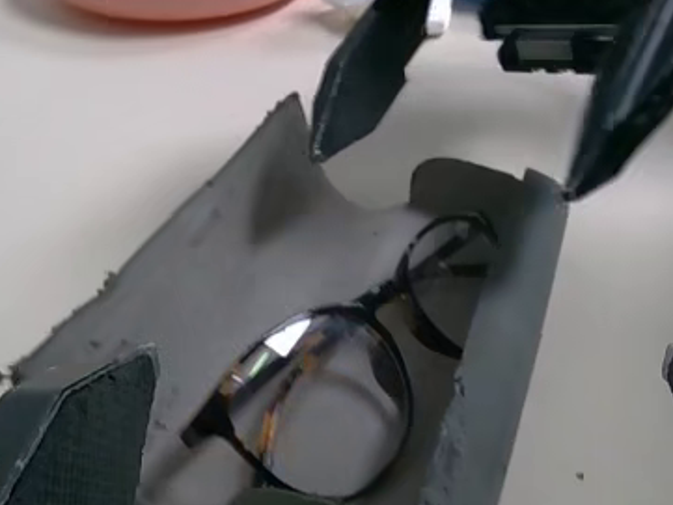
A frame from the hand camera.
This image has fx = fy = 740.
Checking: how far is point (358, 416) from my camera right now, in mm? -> 209
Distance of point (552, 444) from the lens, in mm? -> 200
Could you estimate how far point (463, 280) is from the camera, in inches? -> 9.8
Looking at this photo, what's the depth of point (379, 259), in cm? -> 26.3
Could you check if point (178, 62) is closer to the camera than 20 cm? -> nope
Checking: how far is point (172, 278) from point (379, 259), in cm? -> 7.9
